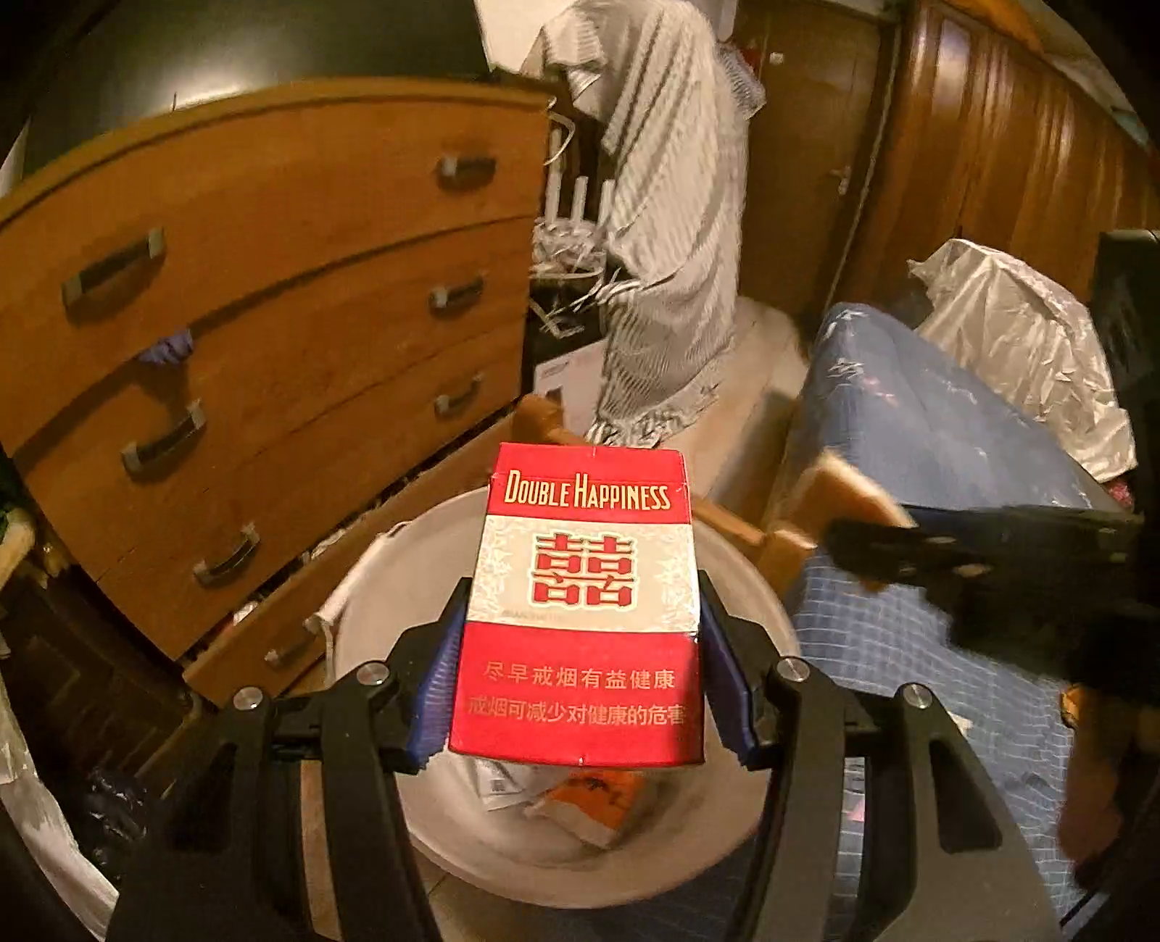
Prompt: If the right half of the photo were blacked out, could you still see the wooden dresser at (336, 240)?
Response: yes

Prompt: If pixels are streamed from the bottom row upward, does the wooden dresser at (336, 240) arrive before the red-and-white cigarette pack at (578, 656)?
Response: no

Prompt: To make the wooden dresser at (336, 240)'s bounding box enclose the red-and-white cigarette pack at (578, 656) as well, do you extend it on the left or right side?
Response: right

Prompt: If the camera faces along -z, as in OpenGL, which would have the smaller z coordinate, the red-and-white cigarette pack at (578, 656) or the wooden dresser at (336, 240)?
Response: the wooden dresser

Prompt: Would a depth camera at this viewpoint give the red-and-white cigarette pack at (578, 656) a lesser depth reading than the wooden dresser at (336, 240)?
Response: yes

